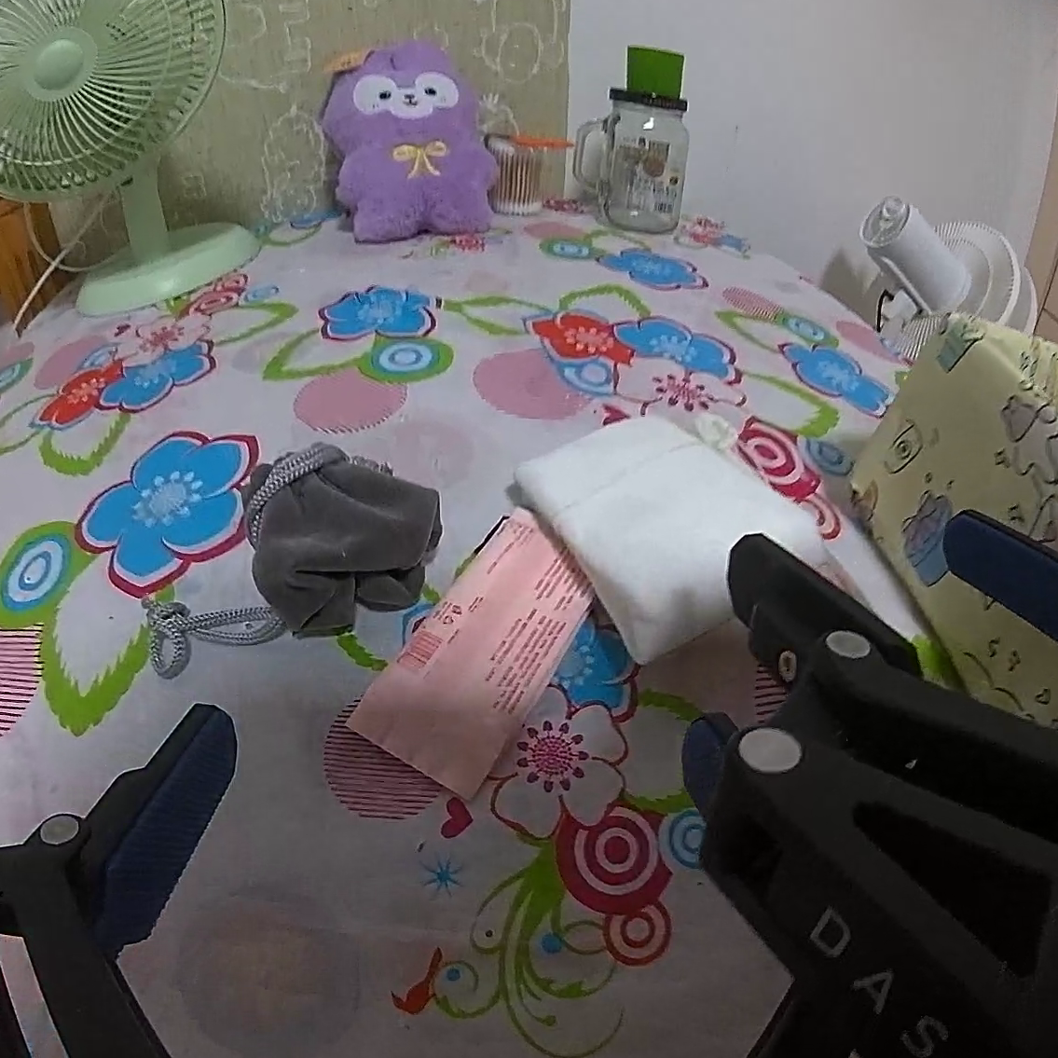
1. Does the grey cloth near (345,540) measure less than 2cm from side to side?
Nope.
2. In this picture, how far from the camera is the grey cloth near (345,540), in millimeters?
Close to 155mm.
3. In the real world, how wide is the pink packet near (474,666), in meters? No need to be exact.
I'd estimate 0.04m.
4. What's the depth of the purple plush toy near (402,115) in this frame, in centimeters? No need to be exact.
Around 37cm.
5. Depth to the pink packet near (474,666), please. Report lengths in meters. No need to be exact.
Roughly 0.15m.
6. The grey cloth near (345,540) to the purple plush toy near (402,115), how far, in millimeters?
Estimated: 419mm.
